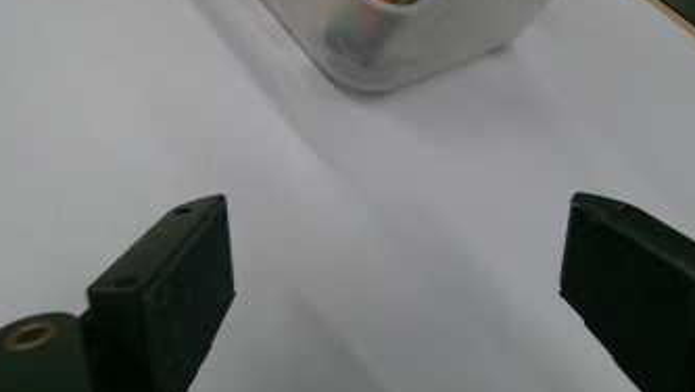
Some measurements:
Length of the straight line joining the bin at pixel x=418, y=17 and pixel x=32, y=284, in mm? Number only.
145
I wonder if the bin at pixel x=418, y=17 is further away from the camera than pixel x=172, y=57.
no
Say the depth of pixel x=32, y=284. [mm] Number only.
128
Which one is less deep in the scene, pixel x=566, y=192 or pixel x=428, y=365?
pixel x=428, y=365
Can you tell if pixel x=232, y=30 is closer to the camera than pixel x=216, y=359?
no
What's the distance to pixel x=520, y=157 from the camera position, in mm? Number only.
207
